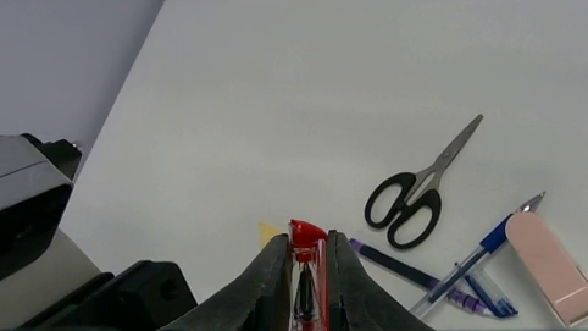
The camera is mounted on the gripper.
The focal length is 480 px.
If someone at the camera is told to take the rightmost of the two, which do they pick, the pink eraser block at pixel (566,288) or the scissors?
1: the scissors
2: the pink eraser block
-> 2
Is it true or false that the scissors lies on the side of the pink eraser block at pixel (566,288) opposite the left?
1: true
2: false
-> 2
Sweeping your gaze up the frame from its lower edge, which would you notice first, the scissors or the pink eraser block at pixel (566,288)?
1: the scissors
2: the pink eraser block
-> 2
